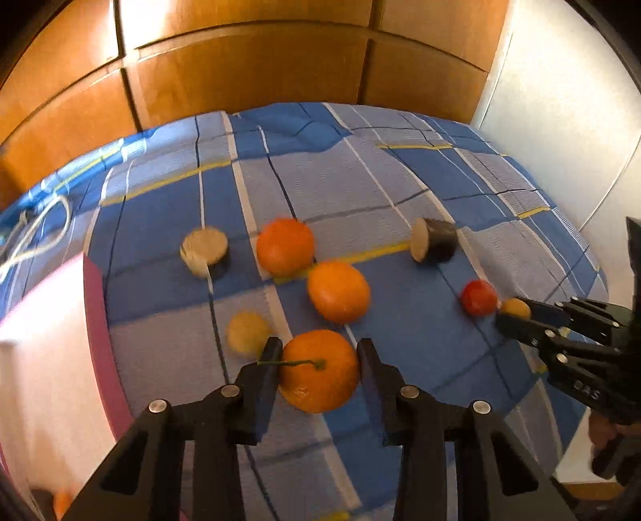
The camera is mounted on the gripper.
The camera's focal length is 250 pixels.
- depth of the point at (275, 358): 102 millimeters
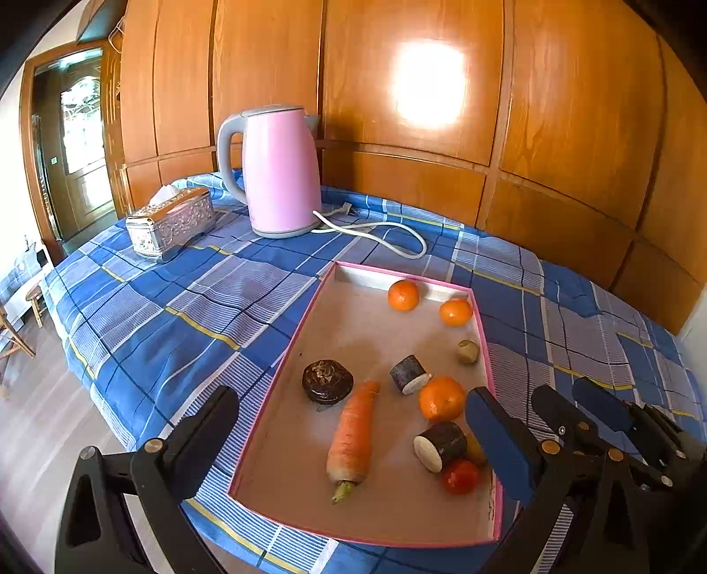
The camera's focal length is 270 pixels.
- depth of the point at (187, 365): 244 millimeters
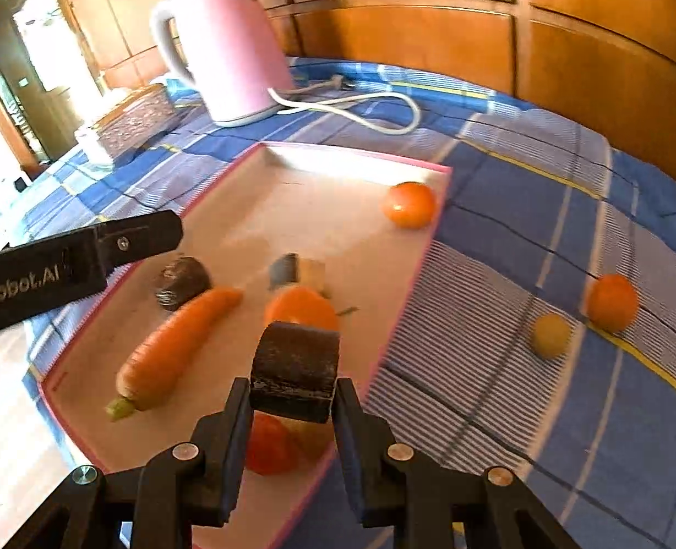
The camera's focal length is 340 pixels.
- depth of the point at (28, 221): 444 millimeters
